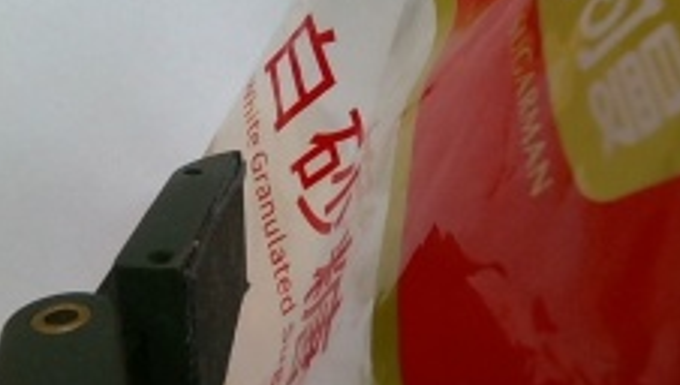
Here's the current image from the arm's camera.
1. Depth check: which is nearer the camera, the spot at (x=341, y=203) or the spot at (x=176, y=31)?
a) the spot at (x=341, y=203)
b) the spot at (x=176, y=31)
a
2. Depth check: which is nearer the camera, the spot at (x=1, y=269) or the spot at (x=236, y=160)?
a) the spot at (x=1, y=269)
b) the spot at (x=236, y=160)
b
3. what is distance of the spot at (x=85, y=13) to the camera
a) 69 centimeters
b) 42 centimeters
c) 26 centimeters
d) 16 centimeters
c
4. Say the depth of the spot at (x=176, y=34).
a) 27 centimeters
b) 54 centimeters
a
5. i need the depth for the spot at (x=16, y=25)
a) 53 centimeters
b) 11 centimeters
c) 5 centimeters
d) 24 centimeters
d
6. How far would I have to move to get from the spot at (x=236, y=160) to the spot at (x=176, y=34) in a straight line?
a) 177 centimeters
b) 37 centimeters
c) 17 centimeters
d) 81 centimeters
c
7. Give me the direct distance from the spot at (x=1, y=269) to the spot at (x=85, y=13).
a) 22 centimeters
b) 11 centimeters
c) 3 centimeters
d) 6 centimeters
b
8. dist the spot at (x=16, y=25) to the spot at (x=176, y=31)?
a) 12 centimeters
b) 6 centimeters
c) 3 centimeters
b
